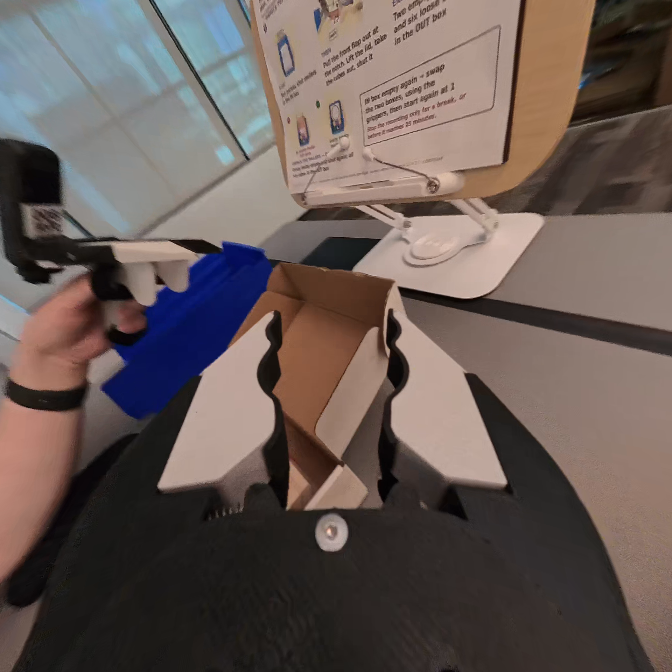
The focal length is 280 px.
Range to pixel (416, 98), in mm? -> 222 mm from the camera.
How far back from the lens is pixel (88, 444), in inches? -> Depth: 18.6 in.
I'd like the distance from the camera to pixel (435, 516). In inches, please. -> Close to 2.1 in.
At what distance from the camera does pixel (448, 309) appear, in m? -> It's roughly 0.320 m from the lens.
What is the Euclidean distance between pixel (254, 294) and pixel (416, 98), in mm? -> 312 mm or so.
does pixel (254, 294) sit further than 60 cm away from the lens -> no
